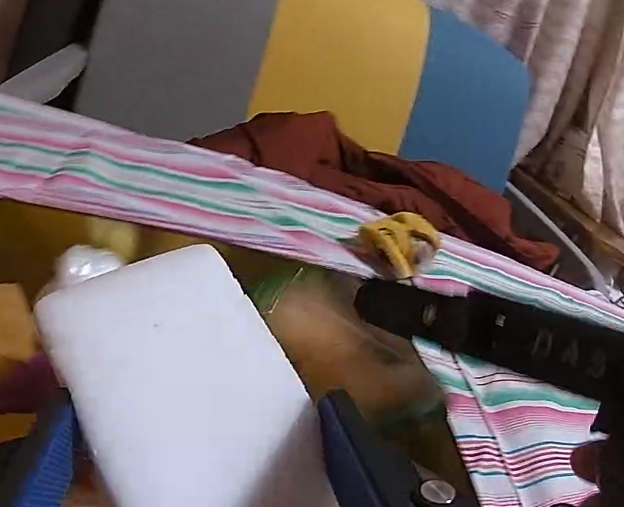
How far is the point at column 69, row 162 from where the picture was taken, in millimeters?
396 millimeters
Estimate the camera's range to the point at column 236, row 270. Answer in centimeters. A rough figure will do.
29 centimeters
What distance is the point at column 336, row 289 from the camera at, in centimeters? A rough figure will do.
30 centimeters
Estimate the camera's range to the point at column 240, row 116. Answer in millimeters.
1010 millimeters
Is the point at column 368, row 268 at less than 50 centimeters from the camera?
yep
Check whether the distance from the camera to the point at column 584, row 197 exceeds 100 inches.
nope
